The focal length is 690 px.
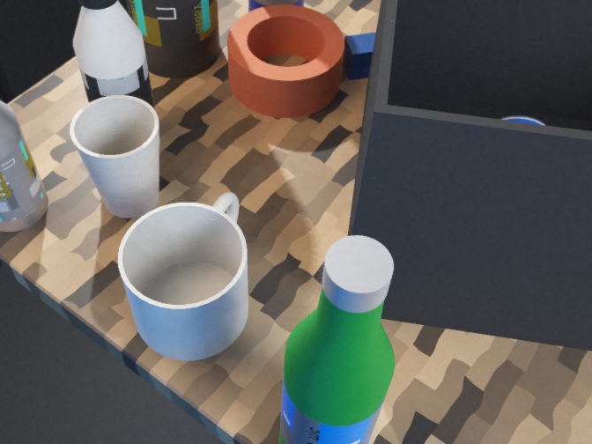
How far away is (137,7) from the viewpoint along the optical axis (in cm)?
64.6

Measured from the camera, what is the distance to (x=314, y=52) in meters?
0.712

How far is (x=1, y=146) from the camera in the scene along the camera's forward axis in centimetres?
51.3

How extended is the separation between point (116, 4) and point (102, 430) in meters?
0.996

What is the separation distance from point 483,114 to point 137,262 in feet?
1.220

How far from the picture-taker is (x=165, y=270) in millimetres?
562

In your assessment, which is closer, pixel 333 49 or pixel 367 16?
pixel 333 49

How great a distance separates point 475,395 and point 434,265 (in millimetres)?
110

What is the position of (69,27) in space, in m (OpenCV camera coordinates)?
(-0.663, -0.568, 2.014)

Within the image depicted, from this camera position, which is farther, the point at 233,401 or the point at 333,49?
the point at 333,49

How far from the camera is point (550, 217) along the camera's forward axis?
0.422 metres

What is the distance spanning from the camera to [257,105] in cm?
67.2

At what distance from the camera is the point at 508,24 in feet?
2.011

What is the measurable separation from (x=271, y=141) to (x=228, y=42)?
10.5 cm

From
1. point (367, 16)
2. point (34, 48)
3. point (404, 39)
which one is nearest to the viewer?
point (404, 39)

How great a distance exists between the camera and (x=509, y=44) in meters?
0.629

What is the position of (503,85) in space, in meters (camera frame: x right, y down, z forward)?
(0.199, -0.130, 0.668)

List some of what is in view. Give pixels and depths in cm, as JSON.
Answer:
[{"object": "cup", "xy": [115, 136], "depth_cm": 58.5}, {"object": "bottle", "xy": [340, 351], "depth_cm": 33.6}, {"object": "mug", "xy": [186, 273], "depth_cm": 56.2}]
